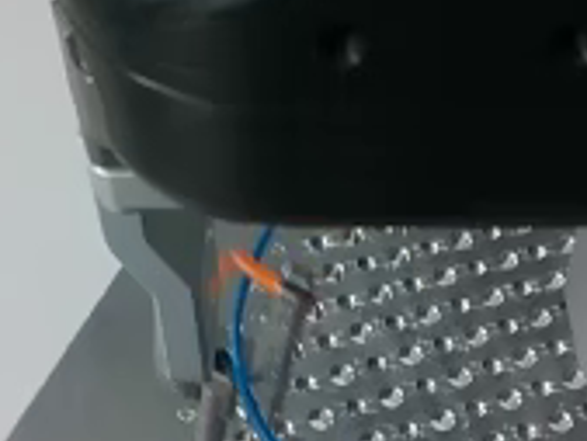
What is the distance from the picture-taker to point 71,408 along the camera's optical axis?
36.1 cm

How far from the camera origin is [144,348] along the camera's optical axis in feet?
1.240

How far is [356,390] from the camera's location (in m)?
0.379

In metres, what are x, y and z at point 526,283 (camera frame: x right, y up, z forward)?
(0.093, -0.025, 0.417)

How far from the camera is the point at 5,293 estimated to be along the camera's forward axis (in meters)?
0.393

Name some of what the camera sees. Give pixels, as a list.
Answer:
- clip (258, 272)

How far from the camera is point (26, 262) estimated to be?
403 millimetres

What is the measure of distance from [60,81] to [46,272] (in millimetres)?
102

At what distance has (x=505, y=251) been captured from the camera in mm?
425

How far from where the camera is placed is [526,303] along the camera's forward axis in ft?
1.346

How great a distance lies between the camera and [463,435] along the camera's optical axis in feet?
1.225

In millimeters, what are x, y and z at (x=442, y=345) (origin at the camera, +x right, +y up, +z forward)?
(57, -48, 398)
